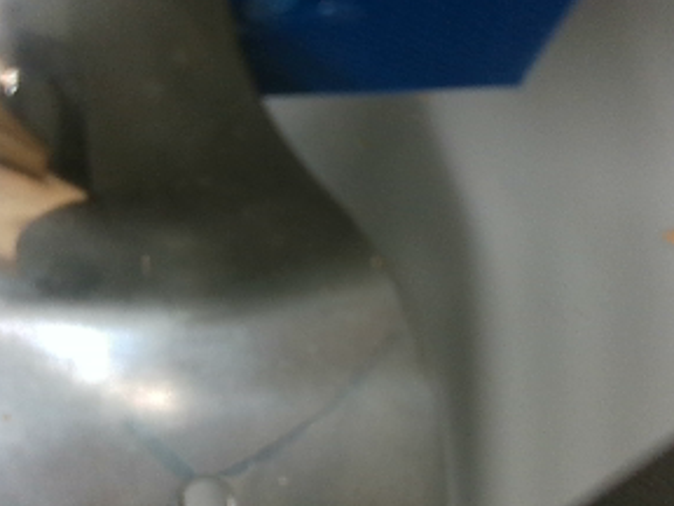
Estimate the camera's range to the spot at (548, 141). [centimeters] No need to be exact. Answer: 10 centimeters
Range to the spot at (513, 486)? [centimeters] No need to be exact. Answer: 11 centimeters
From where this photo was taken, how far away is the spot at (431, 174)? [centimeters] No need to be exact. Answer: 10 centimeters
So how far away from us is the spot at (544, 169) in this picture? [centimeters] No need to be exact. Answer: 10 centimeters
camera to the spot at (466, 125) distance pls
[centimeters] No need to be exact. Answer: 9 centimeters
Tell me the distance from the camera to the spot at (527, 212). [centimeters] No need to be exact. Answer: 10 centimeters
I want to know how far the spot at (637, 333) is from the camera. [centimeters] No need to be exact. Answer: 10 centimeters
